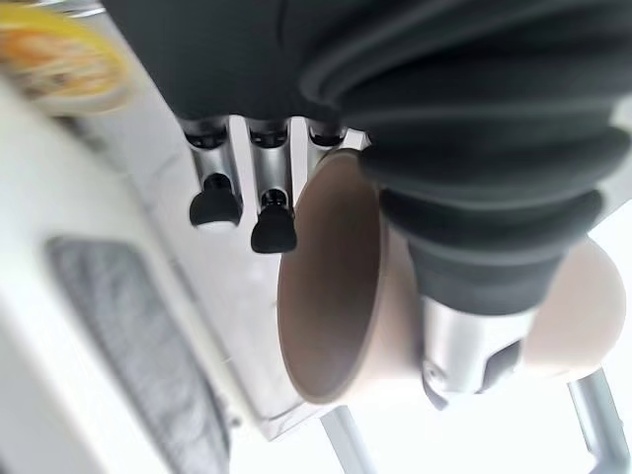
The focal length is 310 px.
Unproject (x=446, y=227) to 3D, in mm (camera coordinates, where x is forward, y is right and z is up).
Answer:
(61, 25, 5)

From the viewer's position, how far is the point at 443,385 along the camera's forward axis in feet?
0.283

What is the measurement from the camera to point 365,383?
9.3 cm

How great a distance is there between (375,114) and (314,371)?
0.378 feet

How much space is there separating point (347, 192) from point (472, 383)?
3.49 inches

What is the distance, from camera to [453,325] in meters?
0.073

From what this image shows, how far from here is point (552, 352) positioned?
0.113 metres

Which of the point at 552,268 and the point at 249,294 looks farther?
the point at 249,294

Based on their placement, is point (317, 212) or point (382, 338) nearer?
point (382, 338)

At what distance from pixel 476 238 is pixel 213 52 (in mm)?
66

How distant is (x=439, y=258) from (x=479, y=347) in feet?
0.089

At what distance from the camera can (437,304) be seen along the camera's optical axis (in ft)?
0.241

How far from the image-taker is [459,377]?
0.082m

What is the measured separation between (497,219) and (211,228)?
104mm

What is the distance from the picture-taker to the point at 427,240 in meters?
0.064

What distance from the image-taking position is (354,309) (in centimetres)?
16.3

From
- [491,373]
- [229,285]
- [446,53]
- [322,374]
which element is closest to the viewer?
[446,53]

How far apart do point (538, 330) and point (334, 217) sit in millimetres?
94

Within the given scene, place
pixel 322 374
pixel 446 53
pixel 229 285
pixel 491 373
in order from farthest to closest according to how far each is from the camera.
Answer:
pixel 229 285, pixel 322 374, pixel 491 373, pixel 446 53

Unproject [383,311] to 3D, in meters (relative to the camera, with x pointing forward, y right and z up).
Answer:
(0.085, 0.017, -0.016)

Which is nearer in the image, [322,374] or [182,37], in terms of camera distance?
[182,37]

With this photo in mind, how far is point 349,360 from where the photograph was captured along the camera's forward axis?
5.70 inches

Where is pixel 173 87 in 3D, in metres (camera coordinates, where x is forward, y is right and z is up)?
(0.079, -0.038, 0.043)
